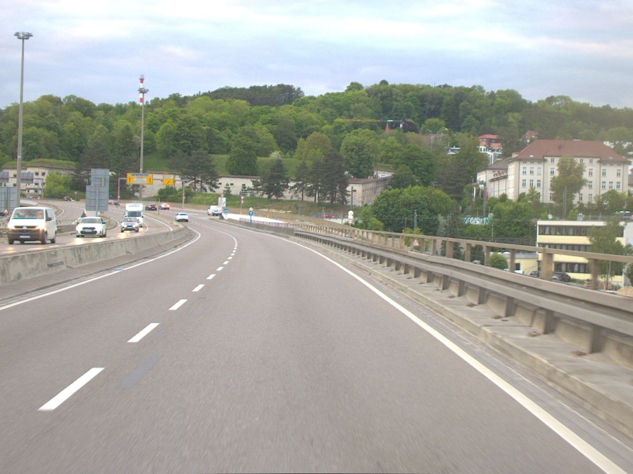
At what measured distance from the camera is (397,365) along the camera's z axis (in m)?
13.9

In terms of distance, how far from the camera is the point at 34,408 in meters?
10.6

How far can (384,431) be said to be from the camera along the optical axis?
9.61m

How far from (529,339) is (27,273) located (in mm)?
16954

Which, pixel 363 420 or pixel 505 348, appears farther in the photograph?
pixel 505 348

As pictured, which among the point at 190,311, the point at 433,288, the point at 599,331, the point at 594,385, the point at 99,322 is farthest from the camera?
the point at 433,288

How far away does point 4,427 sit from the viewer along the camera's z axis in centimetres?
965

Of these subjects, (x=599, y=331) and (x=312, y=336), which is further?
(x=312, y=336)

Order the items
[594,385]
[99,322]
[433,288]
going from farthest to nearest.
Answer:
[433,288] → [99,322] → [594,385]

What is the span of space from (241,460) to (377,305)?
48.8 feet

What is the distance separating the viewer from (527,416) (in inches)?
411

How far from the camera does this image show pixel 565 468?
831 centimetres

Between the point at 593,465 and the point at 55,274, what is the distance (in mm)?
24850

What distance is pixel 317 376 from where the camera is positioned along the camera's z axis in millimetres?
12873

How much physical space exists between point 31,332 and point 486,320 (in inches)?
233

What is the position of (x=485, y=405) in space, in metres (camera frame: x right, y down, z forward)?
(1.37, 1.36, 11.03)

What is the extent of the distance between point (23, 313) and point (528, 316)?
7.82 meters

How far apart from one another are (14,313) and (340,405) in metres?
10.9

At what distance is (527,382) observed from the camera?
41.3ft

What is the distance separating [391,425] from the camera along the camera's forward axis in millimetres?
9865

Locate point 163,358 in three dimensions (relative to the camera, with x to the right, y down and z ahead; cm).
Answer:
(-162, 129, 1437)

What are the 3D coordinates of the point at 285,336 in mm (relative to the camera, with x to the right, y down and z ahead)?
(-402, 1258, 17293)

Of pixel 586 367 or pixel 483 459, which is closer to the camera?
pixel 483 459
